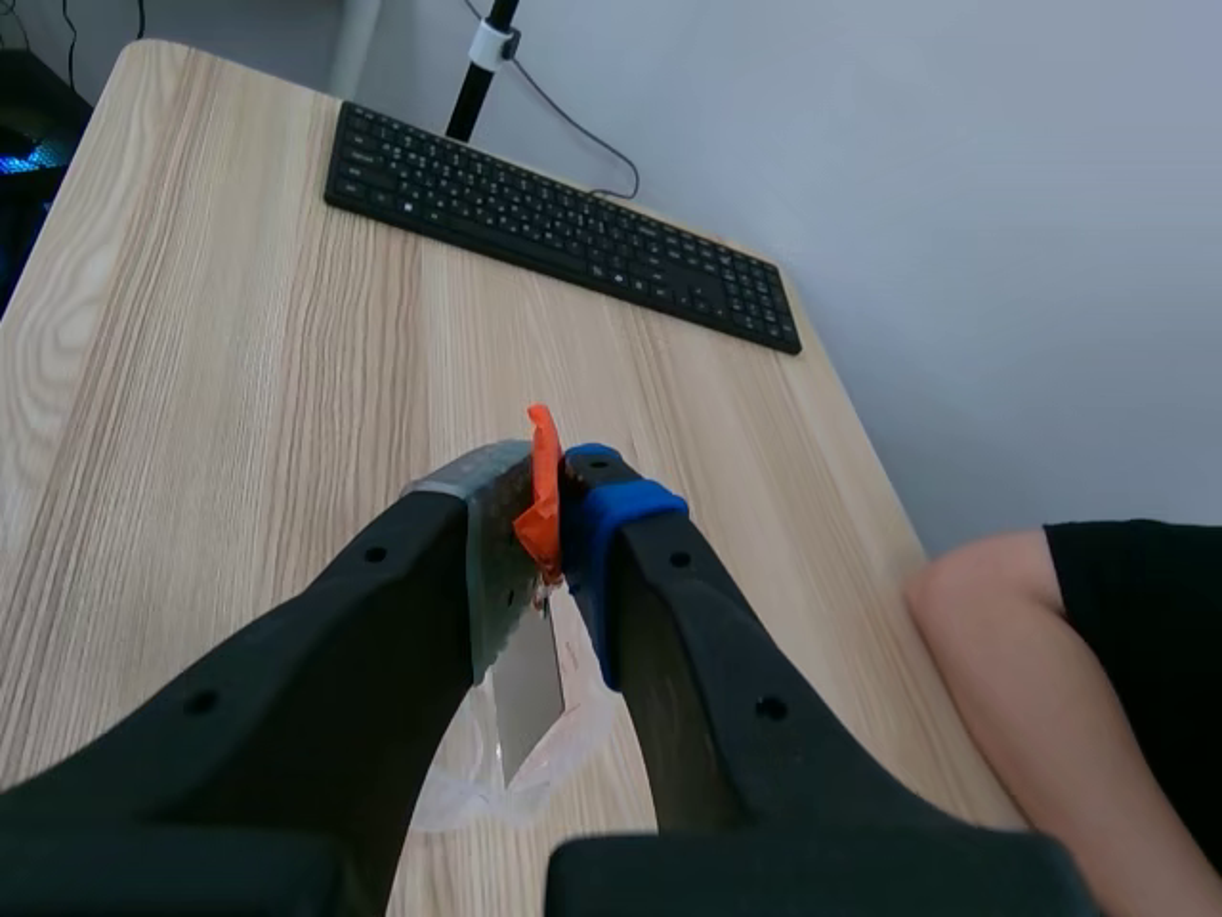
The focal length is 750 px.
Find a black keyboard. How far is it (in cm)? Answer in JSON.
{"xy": [564, 228], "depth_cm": 60.1}
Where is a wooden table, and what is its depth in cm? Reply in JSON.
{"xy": [228, 404], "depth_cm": 37.2}
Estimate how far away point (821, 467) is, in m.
0.593
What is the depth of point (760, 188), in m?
0.767
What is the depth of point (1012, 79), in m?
0.625
